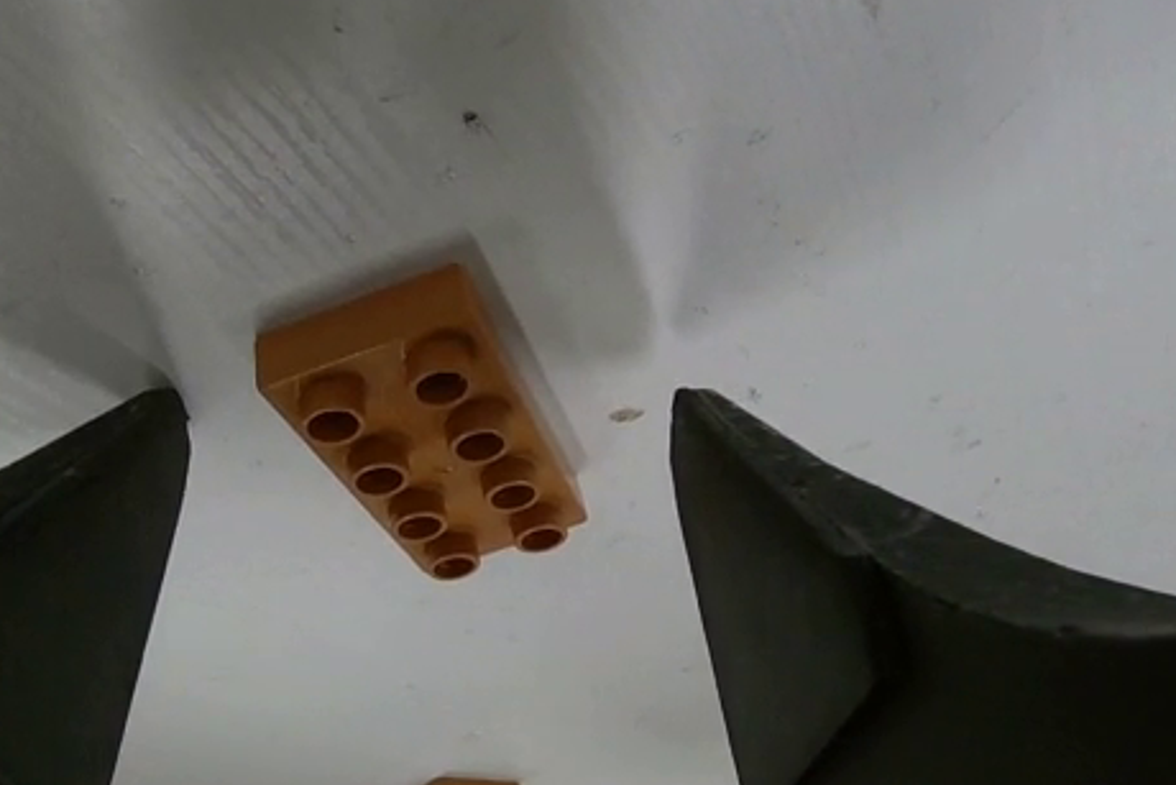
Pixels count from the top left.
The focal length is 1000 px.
Planning a pinch grasp: is the orange-brown lego near column 397, row 382 narrower than the 1.5 cm finger gap? True or false?
Answer:
False
